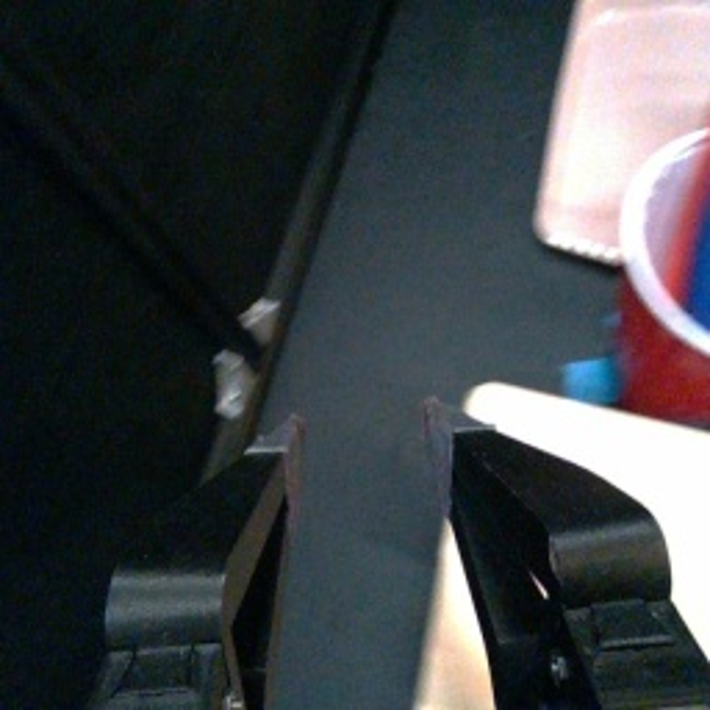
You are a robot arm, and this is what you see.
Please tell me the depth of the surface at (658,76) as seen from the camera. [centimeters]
About 34.4 cm from the camera.
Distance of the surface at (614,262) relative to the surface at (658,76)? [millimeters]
Close to 135 mm.
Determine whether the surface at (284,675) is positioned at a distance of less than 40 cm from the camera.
yes
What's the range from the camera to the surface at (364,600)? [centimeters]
About 28.8 cm from the camera.
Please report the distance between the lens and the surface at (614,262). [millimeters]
About 311 mm from the camera.
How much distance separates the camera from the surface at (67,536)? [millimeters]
Close to 254 mm.
